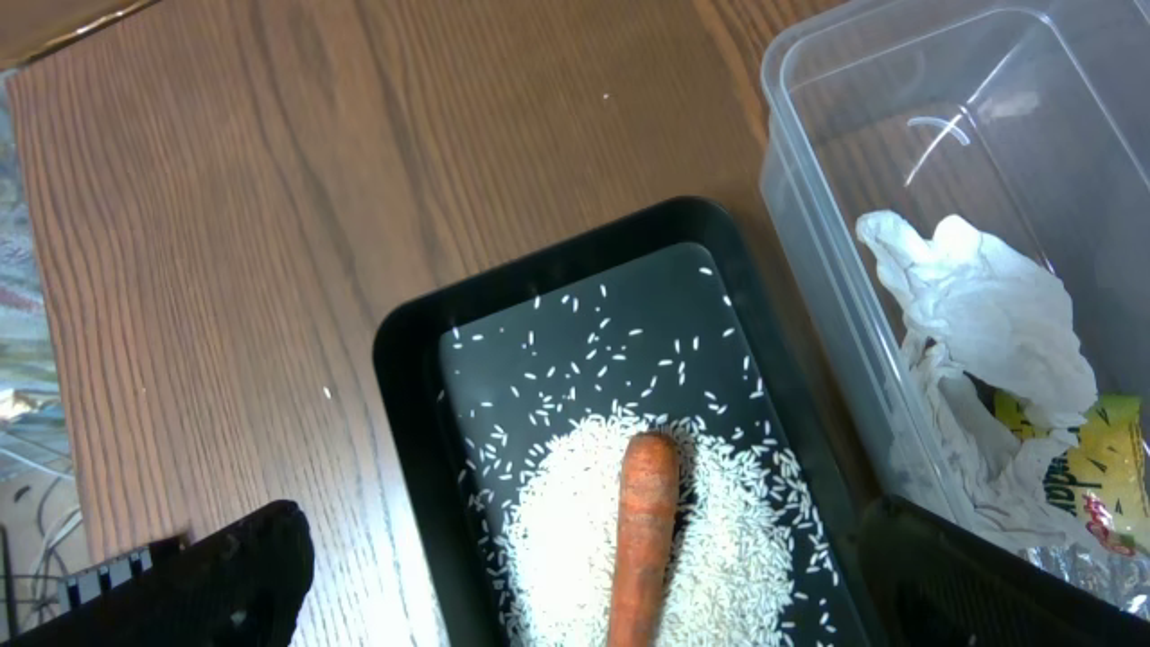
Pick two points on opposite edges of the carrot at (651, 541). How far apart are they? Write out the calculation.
Actual size ≈ 2.5 cm
Edges: (618, 538), (671, 543)
Size in pixels = √((671 - 618)² + (543 - 538)²) = 53 px
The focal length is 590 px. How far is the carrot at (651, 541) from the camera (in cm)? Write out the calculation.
Depth = focal length · actual size / size in pixels = 590 · 2.5 / 53 = 27.8 cm
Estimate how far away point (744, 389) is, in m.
0.294
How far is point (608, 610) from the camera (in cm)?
28.6
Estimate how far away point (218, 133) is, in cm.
37.3
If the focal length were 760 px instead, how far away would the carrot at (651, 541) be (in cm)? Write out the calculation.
Depth = focal length · actual size / size in pixels = 760 · 2.5 / 53 = 35.8 cm
